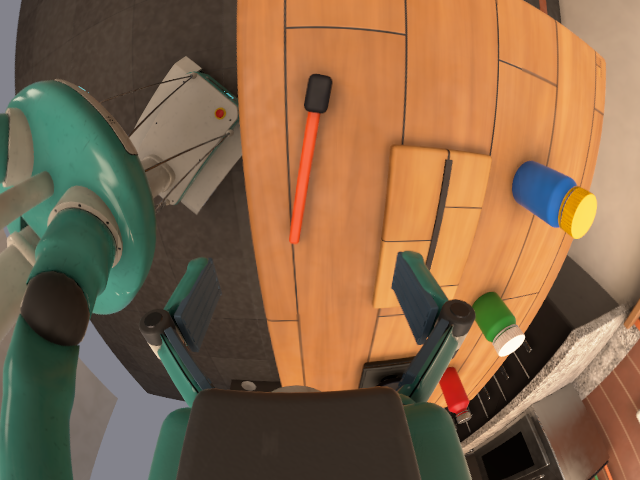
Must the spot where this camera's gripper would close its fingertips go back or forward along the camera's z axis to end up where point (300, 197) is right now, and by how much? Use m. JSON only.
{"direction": "forward", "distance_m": 0.128}

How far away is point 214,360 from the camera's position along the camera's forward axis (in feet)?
6.267

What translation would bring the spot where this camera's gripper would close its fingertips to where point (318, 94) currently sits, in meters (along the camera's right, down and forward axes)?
(0.006, -0.146, 0.067)

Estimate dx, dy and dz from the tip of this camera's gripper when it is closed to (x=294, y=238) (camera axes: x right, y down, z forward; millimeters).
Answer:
(-21, -19, 151)

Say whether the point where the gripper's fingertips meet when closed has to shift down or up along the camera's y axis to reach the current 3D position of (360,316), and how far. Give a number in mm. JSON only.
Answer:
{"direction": "down", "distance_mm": 97}

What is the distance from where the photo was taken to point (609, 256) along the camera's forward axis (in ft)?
2.467

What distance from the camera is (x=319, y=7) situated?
17.6 centimetres

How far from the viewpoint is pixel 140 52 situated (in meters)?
0.806

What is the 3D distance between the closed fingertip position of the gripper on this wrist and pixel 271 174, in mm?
158

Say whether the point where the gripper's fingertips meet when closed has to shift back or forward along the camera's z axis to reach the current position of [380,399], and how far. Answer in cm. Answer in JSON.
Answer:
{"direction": "back", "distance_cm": 10.4}

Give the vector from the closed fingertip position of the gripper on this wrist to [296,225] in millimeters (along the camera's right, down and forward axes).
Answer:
(-18, -33, 143)

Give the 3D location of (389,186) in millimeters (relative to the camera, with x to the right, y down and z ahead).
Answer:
(73, -56, 260)

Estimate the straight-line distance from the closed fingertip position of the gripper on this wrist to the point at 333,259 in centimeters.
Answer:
18.3

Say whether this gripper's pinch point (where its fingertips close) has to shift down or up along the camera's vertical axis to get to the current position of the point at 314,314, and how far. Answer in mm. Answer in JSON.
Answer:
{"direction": "down", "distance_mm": 90}

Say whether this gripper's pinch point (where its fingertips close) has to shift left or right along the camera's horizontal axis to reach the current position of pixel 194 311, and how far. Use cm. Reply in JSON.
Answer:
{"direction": "left", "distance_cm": 4.8}

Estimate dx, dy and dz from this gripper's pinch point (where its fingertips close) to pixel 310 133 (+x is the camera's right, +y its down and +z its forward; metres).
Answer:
(-0.001, -0.119, 0.096)

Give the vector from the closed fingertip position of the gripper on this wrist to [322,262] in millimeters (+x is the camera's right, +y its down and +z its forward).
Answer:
(11, 10, 183)

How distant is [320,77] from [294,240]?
0.173m
